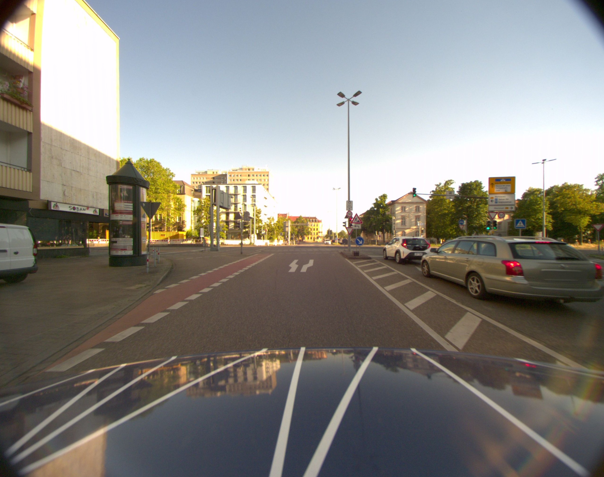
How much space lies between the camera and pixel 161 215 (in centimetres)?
6117

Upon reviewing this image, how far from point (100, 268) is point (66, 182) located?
27.4ft

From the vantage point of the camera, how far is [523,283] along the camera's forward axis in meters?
4.03

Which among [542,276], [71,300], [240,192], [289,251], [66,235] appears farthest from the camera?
[240,192]

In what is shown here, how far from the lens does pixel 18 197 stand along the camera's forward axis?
9460 millimetres

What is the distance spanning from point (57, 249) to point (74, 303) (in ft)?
41.9

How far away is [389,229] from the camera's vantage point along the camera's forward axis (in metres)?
64.8

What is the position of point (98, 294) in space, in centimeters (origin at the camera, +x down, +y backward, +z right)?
(165, -632, -599)

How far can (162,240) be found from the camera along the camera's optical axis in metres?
39.8

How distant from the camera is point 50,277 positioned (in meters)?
8.15

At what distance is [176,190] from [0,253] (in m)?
55.7

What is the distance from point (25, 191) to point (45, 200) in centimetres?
433

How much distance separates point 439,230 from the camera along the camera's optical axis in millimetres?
62379

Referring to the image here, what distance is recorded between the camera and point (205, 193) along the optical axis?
6690 centimetres

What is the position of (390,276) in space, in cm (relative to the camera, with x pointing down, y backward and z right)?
(148, -843, 350)

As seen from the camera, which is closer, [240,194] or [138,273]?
[138,273]

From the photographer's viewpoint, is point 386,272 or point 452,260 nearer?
point 452,260

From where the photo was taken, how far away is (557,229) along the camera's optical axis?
195 ft

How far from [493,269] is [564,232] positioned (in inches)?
3385

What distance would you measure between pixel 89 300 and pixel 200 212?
5477 centimetres

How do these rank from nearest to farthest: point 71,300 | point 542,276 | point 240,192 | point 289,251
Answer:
1. point 542,276
2. point 71,300
3. point 289,251
4. point 240,192

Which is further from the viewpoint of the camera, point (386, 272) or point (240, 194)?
point (240, 194)

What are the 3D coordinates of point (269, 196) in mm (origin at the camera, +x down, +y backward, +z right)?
(-15450, -78700, -12120)
